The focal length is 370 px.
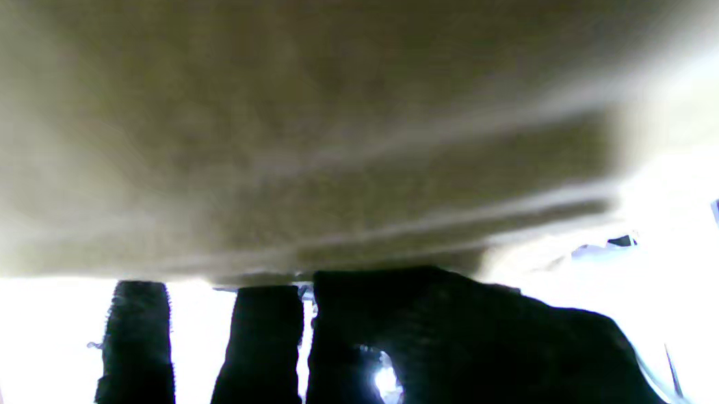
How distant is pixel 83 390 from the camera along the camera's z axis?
18.52 inches

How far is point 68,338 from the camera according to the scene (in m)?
0.479

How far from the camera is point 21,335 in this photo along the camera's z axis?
0.427 m

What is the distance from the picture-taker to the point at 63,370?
1.498ft

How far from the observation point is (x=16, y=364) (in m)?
0.412

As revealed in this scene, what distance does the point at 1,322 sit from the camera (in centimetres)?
41.2
